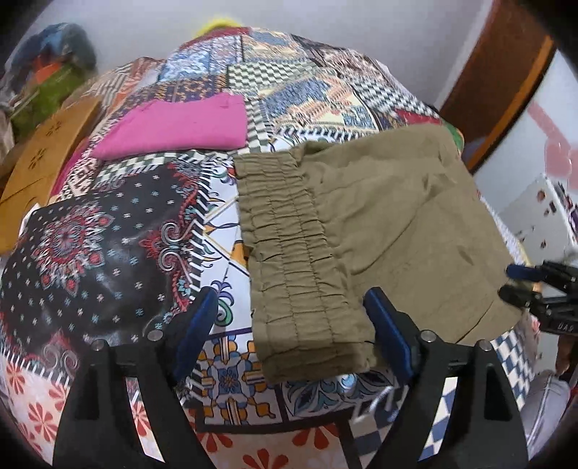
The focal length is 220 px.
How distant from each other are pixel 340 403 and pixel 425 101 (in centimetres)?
256.4

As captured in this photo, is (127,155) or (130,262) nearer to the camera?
(130,262)

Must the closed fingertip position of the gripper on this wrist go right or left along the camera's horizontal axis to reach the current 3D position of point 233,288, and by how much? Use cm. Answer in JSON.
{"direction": "left", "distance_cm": 4.1}

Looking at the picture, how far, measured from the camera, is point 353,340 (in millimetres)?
92

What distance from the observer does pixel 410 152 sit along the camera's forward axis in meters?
0.252

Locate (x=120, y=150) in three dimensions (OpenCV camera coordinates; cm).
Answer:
(-24.0, -11.7, 23.2)

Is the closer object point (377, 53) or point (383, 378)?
point (383, 378)

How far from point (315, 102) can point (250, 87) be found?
0.202 metres

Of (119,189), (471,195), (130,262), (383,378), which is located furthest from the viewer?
(471,195)

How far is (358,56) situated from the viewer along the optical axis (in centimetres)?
47.0

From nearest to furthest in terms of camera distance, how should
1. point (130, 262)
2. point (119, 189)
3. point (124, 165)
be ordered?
point (130, 262), point (119, 189), point (124, 165)

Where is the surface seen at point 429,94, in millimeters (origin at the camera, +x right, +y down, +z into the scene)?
(1435, -1416, 1610)

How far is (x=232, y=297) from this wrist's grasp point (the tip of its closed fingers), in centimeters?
4.8

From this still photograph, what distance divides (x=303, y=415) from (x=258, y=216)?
0.126 metres

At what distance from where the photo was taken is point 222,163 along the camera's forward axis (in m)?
0.243

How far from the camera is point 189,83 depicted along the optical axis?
0.366m

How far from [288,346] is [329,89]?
37.1 cm

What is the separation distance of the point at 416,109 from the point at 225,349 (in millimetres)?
540

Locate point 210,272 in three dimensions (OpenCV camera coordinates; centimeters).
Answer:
(-6.7, 3.4, 17.7)

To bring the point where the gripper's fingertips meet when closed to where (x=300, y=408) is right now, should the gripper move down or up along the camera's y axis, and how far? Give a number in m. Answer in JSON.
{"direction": "down", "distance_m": 0.065}

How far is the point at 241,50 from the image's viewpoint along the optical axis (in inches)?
16.60

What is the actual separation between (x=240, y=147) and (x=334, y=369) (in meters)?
0.266

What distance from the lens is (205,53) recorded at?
406 mm

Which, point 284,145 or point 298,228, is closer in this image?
point 298,228

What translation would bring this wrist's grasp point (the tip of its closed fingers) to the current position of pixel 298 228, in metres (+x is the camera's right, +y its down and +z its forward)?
(0.006, -0.037, 0.006)

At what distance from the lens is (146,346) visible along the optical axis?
0.059 meters

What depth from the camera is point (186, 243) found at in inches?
7.26
